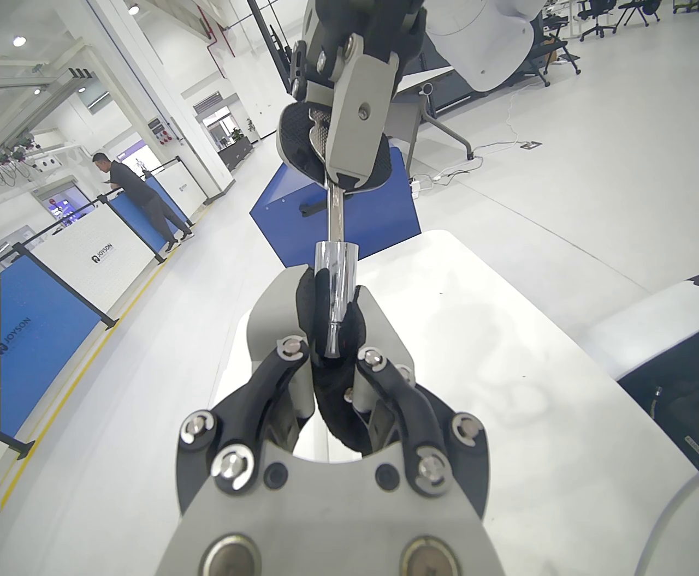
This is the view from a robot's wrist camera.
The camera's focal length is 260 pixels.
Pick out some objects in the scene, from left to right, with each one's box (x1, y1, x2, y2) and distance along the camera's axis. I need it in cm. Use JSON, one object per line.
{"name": "white barrier panel", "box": [32, 204, 154, 313], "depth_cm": 310.9}
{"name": "blue barrier panel", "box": [109, 193, 177, 252], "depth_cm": 374.9}
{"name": "white barrier panel", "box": [155, 162, 206, 218], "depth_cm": 491.8}
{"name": "blue box", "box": [250, 147, 421, 267], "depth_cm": 68.5}
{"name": "black office chair", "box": [523, 14, 582, 87], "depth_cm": 298.4}

